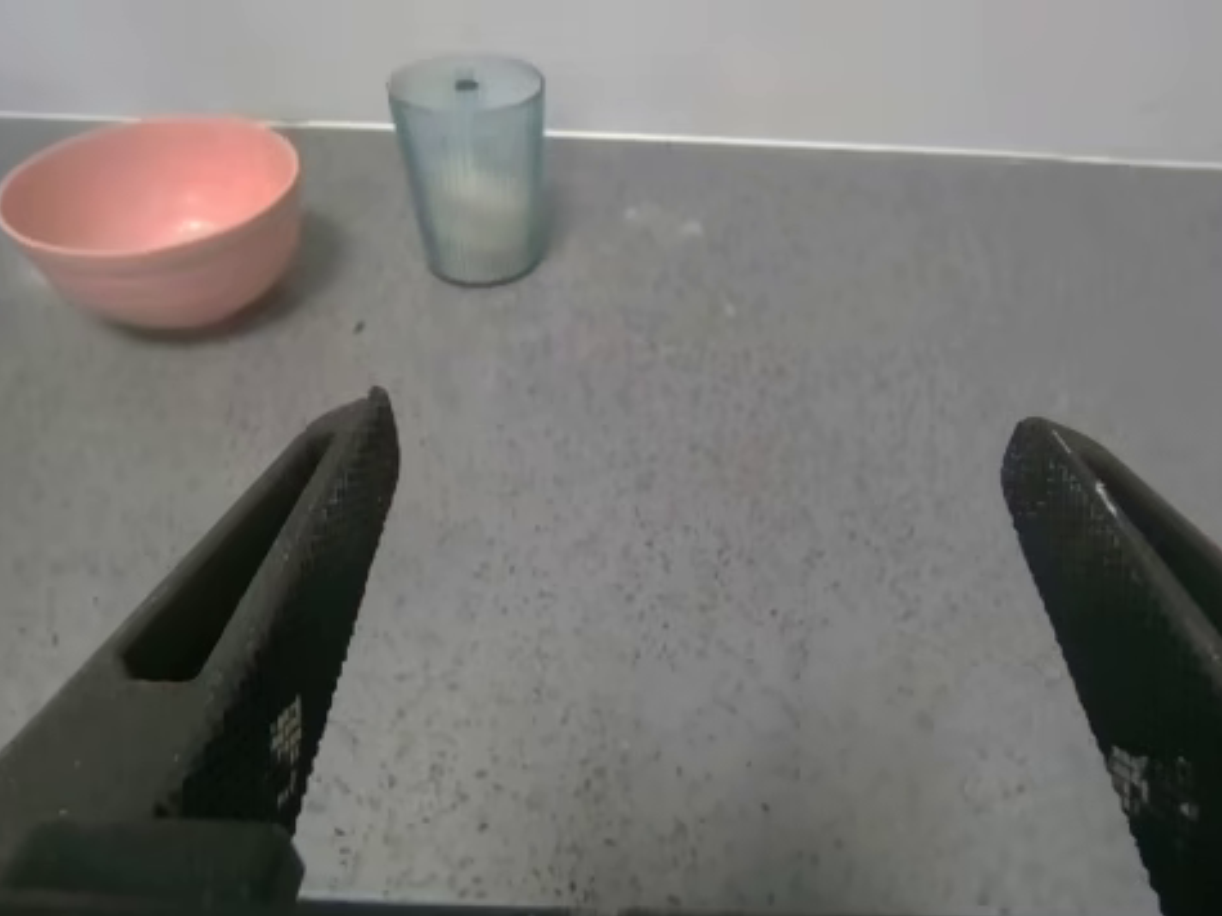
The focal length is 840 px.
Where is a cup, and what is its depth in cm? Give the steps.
Position in the image: (469, 168)
Opposite edges: (464, 58), (473, 287)
Apparent size = √((473 - 464)² + (287 - 58)²) = 229 px
Real size ≈ 12.9 cm
Distance from the camera = focal length · real size / apparent size = 840 · 12.9 / 229 = 47.3 cm
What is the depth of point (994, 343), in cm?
47.9
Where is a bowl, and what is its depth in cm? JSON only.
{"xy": [150, 219], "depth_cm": 48.5}
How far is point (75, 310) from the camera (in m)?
0.473
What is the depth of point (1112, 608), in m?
0.094
